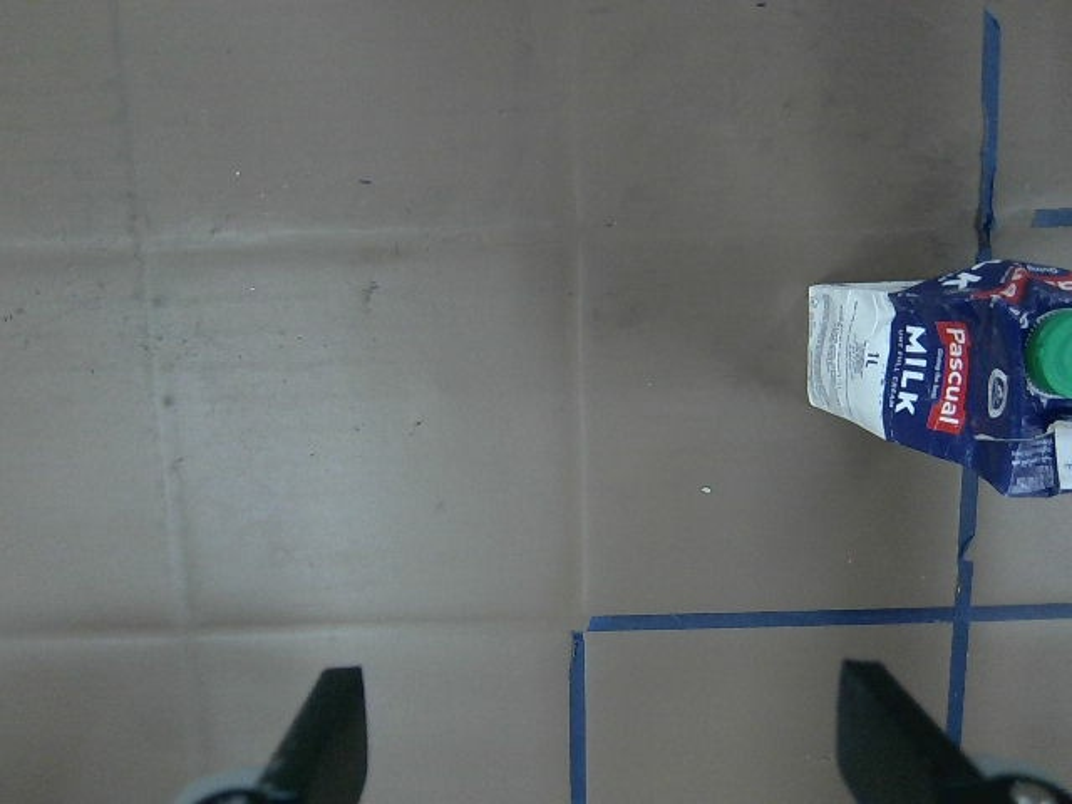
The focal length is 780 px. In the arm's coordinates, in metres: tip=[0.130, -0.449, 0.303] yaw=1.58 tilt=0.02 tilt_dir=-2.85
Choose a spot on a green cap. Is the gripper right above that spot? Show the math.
Green cap: pixel (1047, 355)
Where the gripper would land: (567, 458)
Gap right in the image ≈ 0.161 m
Gap up in the image ≈ 0.063 m
Image right, in the arm's axes = (cos(yaw), sin(yaw)) = (cos(1.58), sin(1.58)) = (-0.009, 1.000)
Image up, in the arm's axes = (-sin(yaw), cos(yaw)) = (-1.000, -0.009)
Move = gap right × image right + gap up × image up = 0.161 × (-0.009, 1.000) + 0.063 × (-1.000, -0.009) = (-0.064, 0.160) m
New position = tip + move = (0.130, -0.449) + (-0.064, 0.160) = (0.066, -0.289) m
Distance to move = √((-0.064)² + 0.160²) = 0.172 m
Lined up (within 0.02 m)? 0.172 ≥ 0.02, so no
